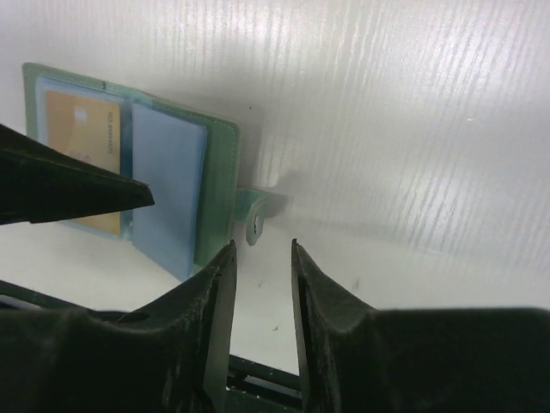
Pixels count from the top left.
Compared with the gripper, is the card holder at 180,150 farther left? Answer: Yes
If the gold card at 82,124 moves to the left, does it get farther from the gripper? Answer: Yes
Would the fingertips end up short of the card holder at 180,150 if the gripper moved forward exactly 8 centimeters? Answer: No
